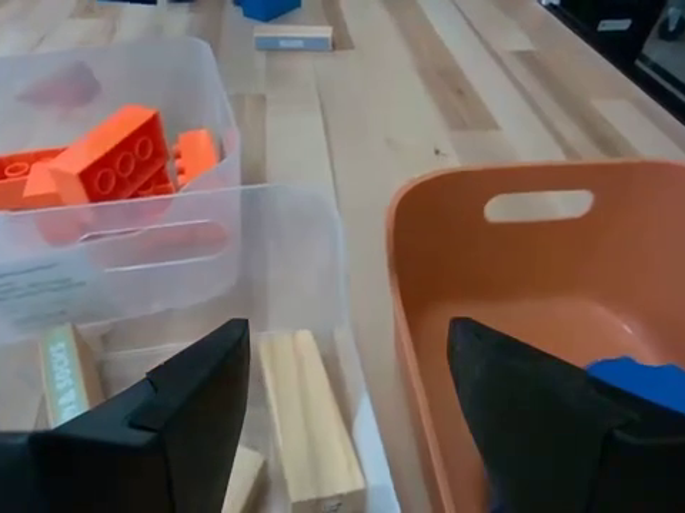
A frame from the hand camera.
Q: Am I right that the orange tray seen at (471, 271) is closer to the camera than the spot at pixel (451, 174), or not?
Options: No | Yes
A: No
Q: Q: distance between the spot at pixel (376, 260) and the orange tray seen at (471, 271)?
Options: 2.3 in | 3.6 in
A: 2.3 in
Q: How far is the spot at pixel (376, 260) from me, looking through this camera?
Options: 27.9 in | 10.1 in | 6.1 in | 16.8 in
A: 10.1 in
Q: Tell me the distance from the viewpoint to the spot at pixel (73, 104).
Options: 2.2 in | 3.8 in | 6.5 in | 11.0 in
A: 11.0 in
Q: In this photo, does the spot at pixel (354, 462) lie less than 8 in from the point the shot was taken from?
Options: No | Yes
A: Yes
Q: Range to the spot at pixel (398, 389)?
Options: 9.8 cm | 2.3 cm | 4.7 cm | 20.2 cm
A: 20.2 cm
